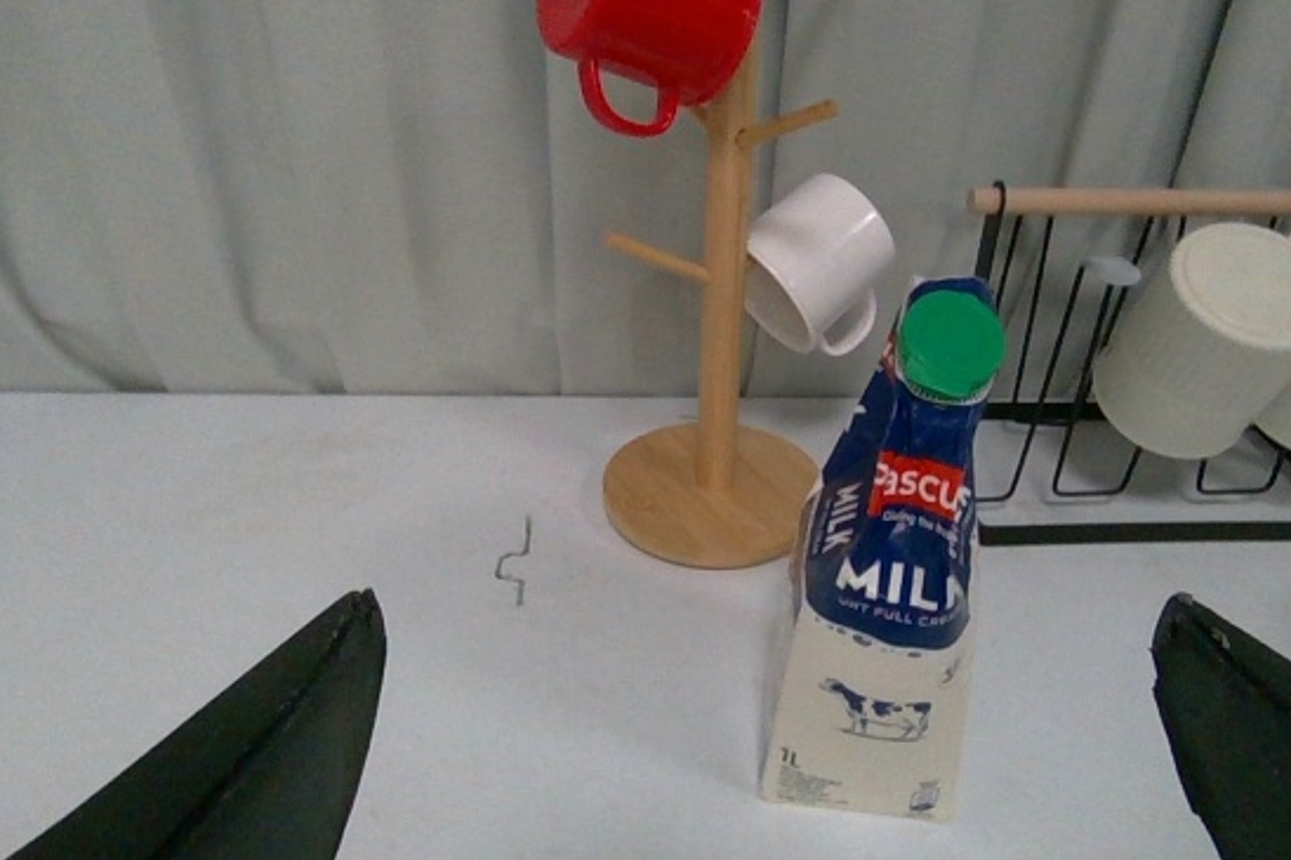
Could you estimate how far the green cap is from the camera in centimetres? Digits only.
26.8
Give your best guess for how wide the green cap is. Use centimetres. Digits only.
2.9
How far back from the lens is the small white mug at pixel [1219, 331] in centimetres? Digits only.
41.3
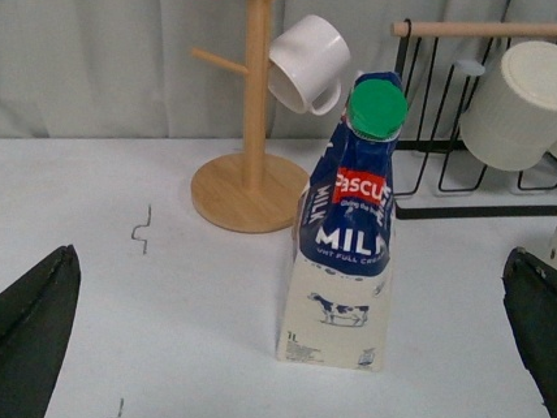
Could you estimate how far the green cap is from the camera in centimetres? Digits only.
27.0
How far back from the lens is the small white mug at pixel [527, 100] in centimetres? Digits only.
41.5
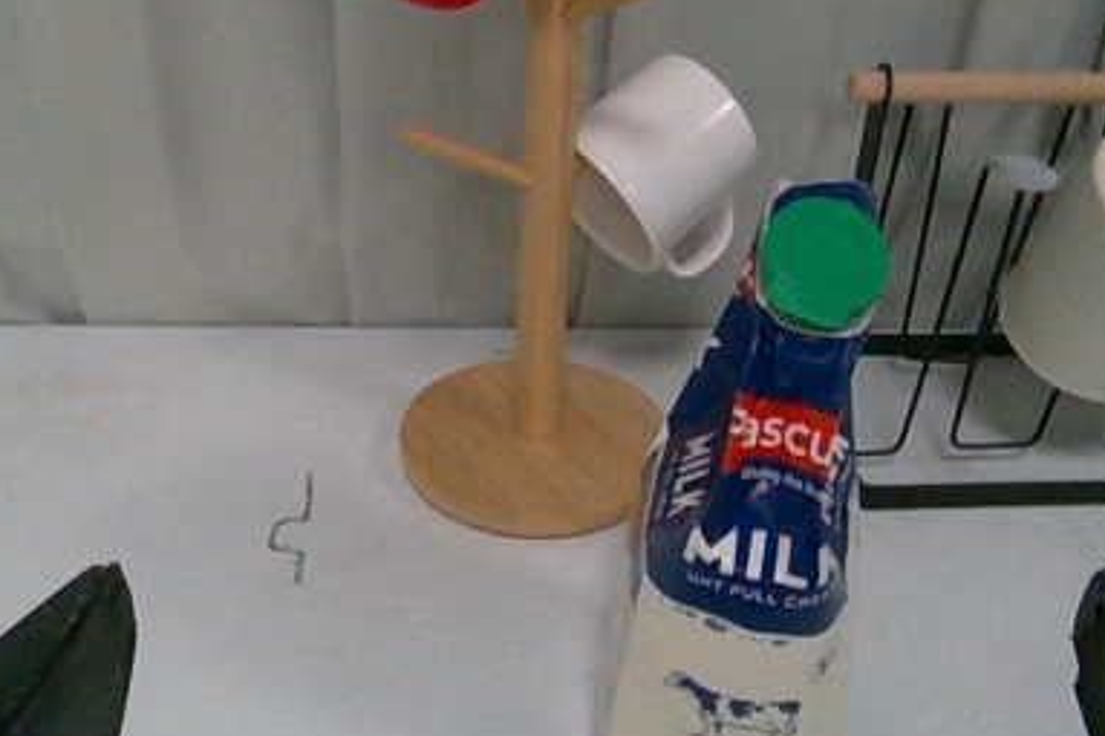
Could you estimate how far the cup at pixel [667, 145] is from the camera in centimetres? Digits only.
46.5
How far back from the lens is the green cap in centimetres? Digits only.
27.0
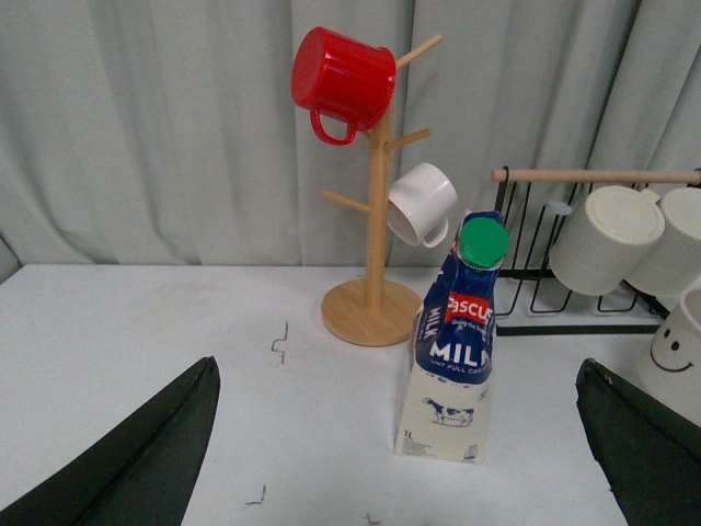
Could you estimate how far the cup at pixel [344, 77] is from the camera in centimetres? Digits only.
35.2
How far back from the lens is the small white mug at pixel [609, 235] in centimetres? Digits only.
41.1
